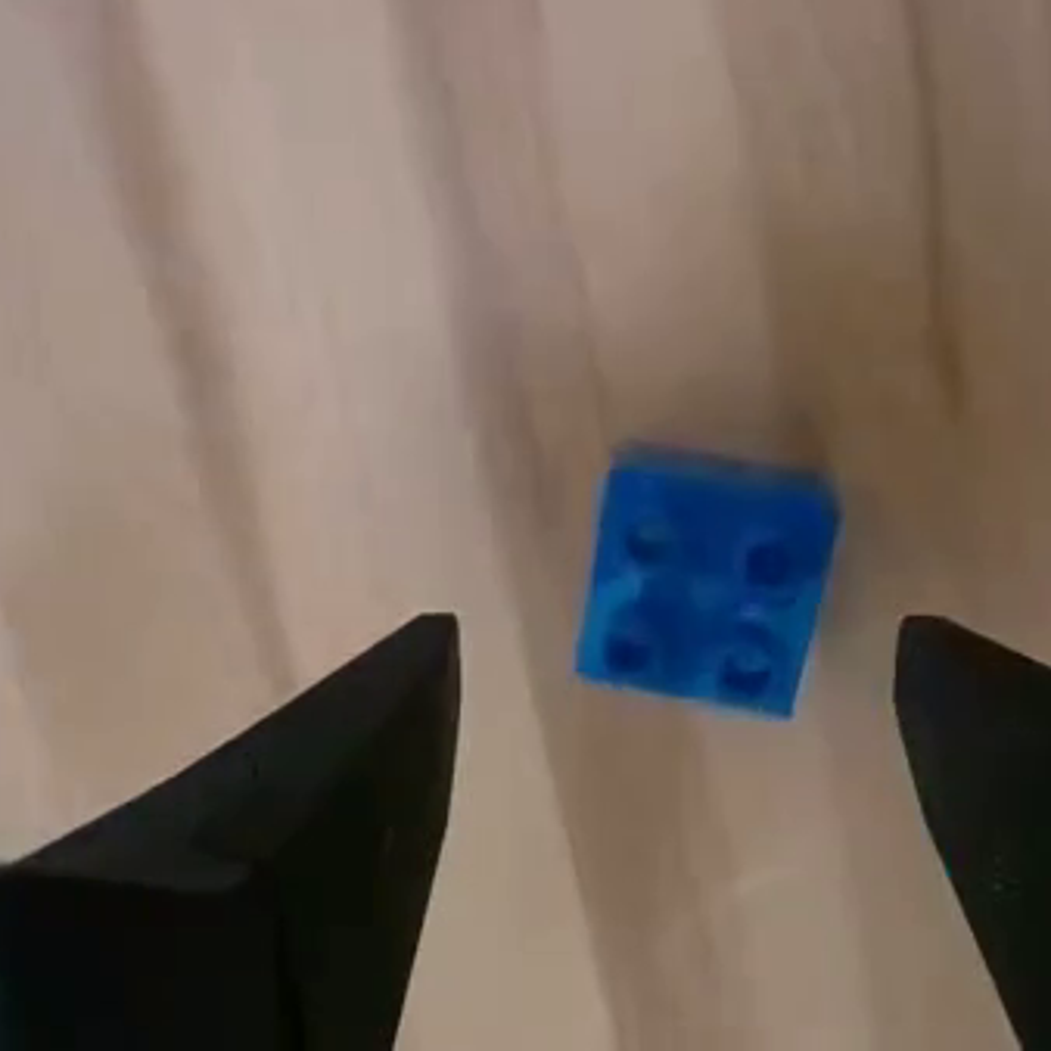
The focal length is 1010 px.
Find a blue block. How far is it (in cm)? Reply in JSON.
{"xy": [713, 551], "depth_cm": 14.3}
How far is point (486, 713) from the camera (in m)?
0.18
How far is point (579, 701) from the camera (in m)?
0.18
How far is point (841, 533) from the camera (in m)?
0.16
